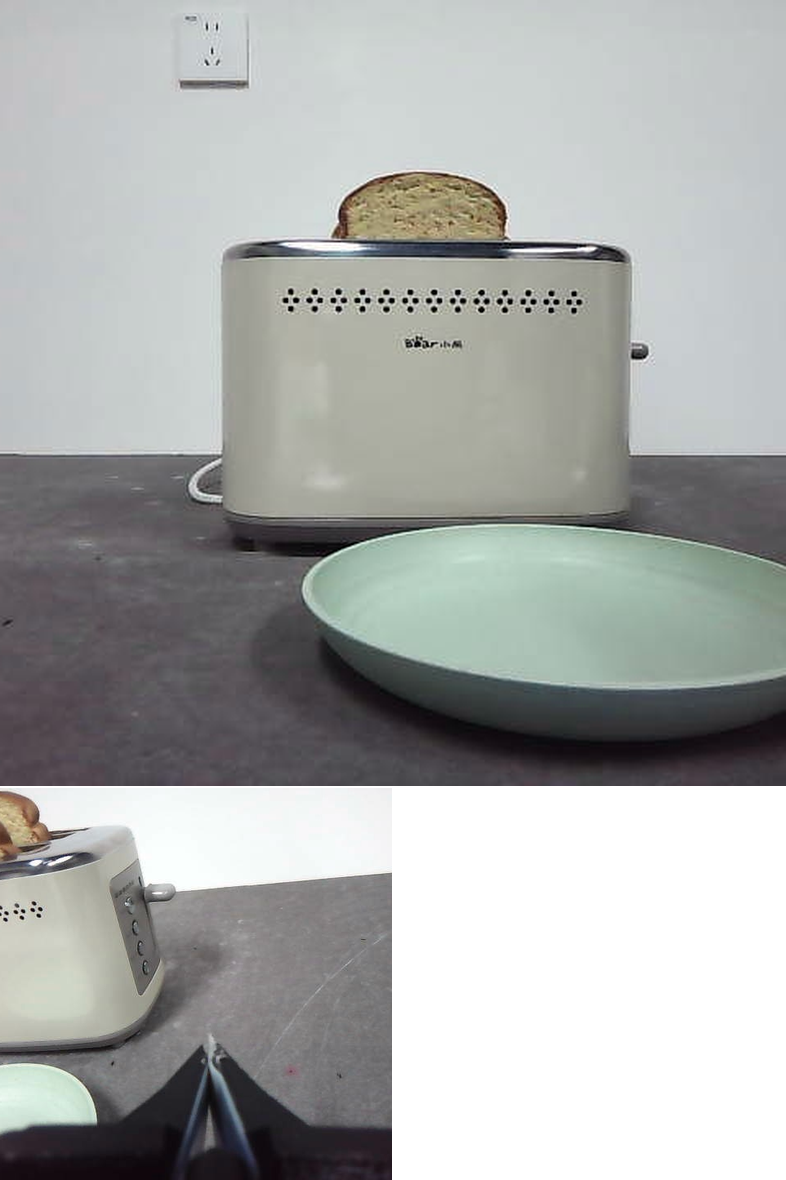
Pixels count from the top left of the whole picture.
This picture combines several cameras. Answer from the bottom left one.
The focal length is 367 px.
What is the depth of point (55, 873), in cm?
26.5
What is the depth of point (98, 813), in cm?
72.3
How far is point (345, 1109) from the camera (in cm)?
26.6
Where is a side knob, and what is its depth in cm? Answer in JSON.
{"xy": [159, 891], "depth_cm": 35.7}
